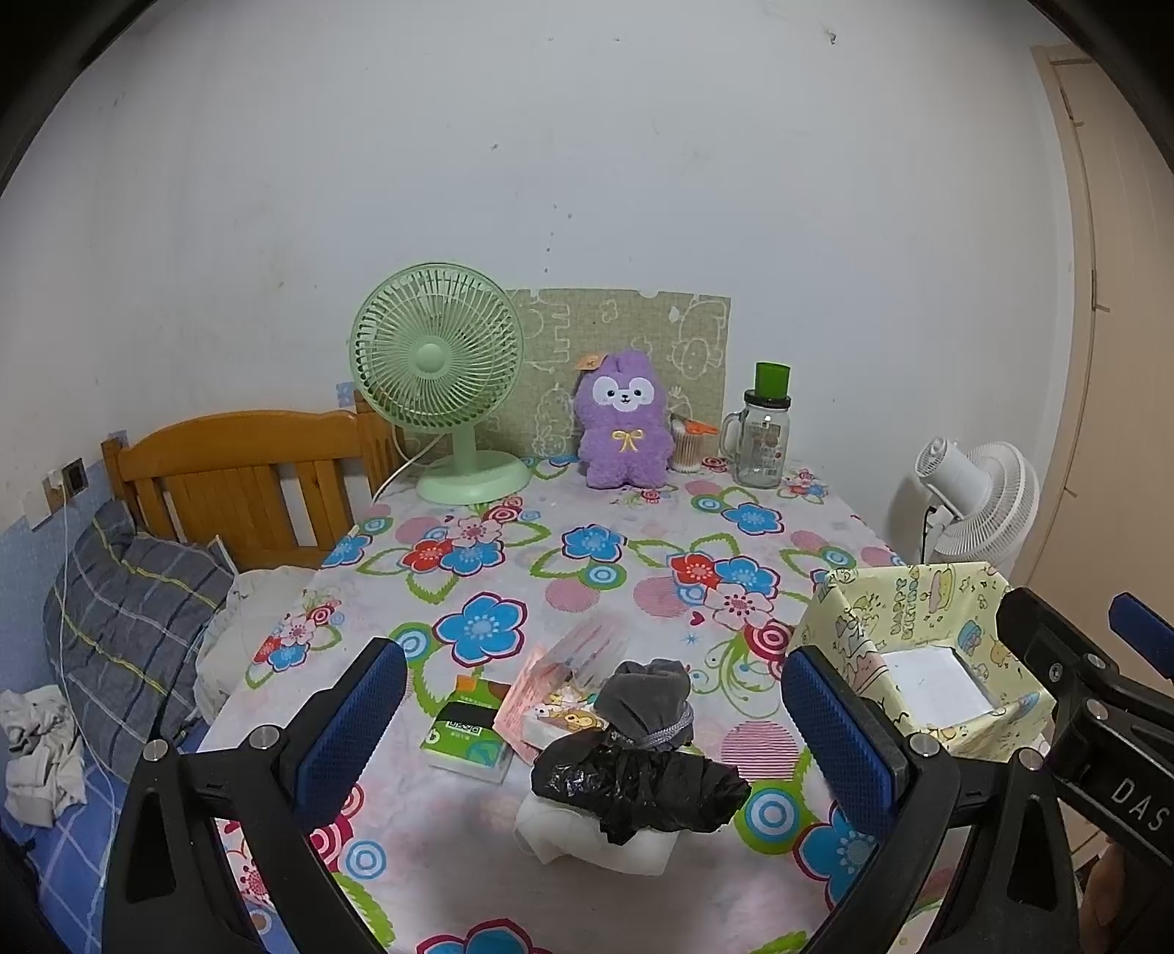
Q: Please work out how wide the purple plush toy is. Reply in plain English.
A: About 4.9 in.
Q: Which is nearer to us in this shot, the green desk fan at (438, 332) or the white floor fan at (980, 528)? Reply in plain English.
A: The green desk fan, it seems.
